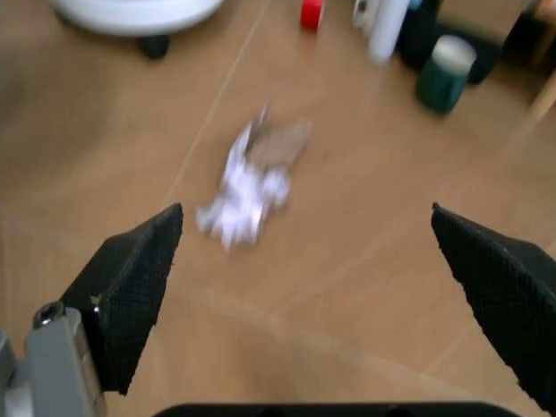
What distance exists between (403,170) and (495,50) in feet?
1.103

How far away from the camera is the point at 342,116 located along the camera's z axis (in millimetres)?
604

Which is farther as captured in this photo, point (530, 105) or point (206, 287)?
point (530, 105)

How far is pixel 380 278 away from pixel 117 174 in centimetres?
44.2

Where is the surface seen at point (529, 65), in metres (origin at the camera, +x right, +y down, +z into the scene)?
(0.691, -0.294, 0.786)

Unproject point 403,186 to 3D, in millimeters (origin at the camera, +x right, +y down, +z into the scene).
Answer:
(231, -30, 529)

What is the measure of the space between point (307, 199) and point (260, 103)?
204mm

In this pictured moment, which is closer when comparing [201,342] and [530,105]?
[201,342]

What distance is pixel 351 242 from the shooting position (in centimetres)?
46.1

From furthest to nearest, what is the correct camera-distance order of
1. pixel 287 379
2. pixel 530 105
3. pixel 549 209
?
pixel 530 105 > pixel 549 209 > pixel 287 379

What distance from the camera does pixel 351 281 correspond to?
0.430 metres

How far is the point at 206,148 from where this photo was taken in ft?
1.723

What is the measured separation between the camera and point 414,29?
66.8cm

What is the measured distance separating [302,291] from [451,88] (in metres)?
0.459

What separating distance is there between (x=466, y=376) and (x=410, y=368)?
7.7 centimetres

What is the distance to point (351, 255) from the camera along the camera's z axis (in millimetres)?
450

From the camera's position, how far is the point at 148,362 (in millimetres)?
350

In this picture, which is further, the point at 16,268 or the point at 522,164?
the point at 522,164

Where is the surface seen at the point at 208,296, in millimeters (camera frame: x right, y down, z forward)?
(-96, 91, 397)

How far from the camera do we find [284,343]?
1.241ft

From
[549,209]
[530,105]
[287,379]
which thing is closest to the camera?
[287,379]

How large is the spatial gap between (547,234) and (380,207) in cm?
30.3

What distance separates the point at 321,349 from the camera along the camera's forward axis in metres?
0.379
